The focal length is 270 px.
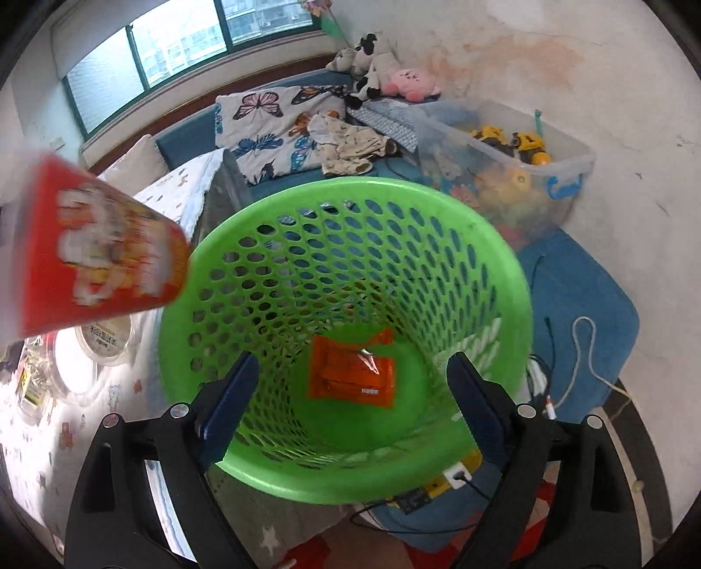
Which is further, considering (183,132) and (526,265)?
(183,132)

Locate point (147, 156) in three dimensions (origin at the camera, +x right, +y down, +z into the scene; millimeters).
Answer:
(-929, -570, 858)

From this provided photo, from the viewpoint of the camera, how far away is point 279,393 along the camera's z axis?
0.31 metres

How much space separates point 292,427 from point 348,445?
0.08 meters

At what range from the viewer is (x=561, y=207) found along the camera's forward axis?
483 millimetres

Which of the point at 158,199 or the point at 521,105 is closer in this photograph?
the point at 158,199

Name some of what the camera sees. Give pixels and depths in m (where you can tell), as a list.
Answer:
- power strip (438,486): 0.263 m
- orange snack wrapper (351,370): 0.353 m
- cup (92,258)

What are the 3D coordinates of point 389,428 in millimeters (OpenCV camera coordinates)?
(47, 188, 308)

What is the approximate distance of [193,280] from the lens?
20.1 cm

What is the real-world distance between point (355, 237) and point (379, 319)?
14.3 cm

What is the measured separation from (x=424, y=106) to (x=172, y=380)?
2.584ft

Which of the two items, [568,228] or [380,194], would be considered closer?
[380,194]

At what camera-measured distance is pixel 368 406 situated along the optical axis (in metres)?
0.33

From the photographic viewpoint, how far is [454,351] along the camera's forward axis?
0.25 meters

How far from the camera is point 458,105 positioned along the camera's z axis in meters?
0.64

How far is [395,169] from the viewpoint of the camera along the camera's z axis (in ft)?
2.83

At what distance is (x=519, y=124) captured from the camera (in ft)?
1.82

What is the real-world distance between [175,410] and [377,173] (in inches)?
35.04
